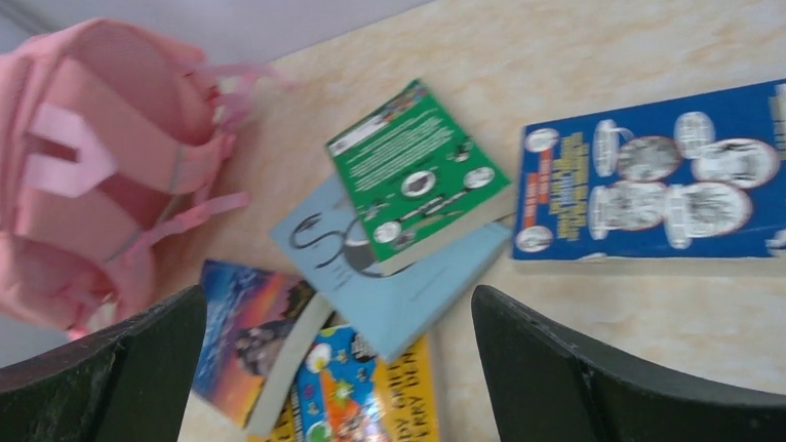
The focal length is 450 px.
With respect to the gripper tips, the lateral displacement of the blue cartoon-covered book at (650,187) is 8.3 inches to the right.
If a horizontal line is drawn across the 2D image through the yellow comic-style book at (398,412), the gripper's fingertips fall above it.
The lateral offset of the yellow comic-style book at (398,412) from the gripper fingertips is 1.6 inches to the right.
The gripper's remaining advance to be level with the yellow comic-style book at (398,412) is 1.4 inches.
